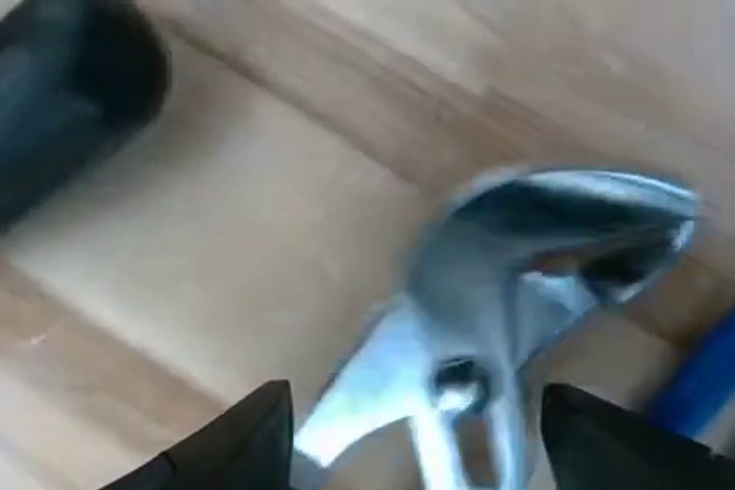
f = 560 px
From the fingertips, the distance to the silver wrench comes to 4.1 cm.
